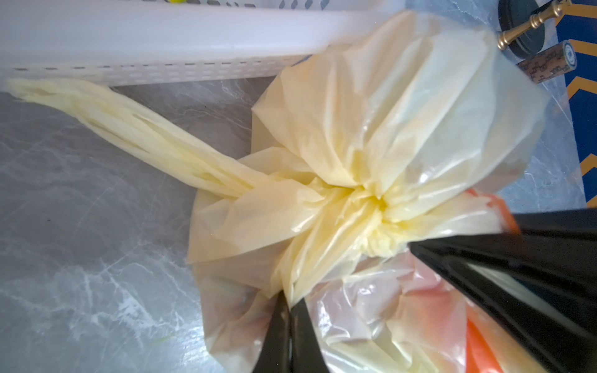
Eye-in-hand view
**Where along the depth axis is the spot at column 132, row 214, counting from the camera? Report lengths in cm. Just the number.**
14.7

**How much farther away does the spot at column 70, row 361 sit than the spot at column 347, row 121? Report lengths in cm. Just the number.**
5.8

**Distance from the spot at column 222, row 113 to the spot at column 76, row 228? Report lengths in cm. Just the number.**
12.3

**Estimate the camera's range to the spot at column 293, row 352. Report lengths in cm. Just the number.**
6.6

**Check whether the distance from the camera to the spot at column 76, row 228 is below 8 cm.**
No.

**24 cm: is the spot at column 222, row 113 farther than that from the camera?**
No.

